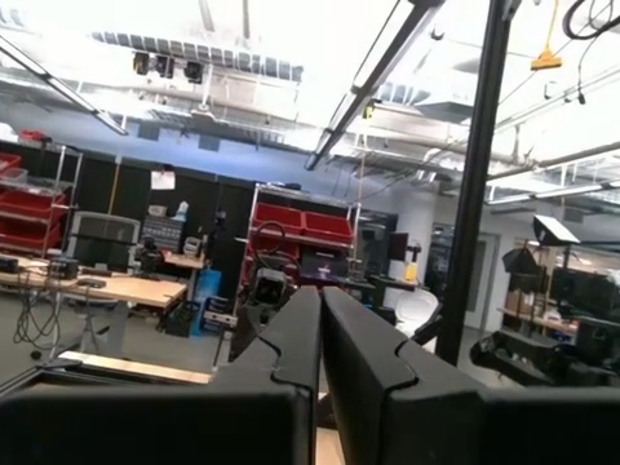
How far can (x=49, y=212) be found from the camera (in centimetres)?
443.6

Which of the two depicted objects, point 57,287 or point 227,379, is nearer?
point 227,379

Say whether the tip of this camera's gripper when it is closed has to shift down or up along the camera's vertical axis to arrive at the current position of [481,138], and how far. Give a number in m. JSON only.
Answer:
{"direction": "up", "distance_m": 0.196}

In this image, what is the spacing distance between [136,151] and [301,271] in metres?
2.54

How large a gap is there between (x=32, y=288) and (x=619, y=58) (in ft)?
14.12

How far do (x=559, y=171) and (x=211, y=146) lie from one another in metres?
4.38

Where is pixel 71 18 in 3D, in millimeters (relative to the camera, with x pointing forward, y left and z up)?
(3683, 2187, 1961)

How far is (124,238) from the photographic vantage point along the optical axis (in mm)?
3137

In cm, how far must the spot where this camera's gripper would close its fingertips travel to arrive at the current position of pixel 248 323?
50.8

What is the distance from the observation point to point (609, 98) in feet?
12.56

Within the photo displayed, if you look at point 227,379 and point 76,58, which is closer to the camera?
point 227,379

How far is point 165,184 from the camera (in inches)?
199.20

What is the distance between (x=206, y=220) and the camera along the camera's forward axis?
16.245 feet

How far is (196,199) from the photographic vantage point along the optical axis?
5.00 metres

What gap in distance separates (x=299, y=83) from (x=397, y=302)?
2400mm

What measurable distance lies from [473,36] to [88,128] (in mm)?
4362

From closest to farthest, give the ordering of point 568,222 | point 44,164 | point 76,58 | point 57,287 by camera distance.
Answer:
point 57,287 → point 76,58 → point 44,164 → point 568,222

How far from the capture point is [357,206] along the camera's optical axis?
5.06 metres

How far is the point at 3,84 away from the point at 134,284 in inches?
164.38

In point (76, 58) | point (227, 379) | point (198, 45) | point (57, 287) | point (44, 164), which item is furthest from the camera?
point (44, 164)

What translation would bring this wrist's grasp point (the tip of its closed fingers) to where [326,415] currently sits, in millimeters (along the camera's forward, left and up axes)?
(664, -26, -319)

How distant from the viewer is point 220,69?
441.5 centimetres

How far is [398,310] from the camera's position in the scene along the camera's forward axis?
4.22 meters

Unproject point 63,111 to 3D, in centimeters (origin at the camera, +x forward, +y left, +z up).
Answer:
(499.2, 306.3, 150.3)

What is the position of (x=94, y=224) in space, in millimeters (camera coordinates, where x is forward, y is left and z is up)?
(3033, 1617, 63)

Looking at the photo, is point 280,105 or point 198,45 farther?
point 280,105

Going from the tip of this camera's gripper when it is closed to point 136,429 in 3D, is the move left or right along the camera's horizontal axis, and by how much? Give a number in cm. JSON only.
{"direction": "left", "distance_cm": 1.8}
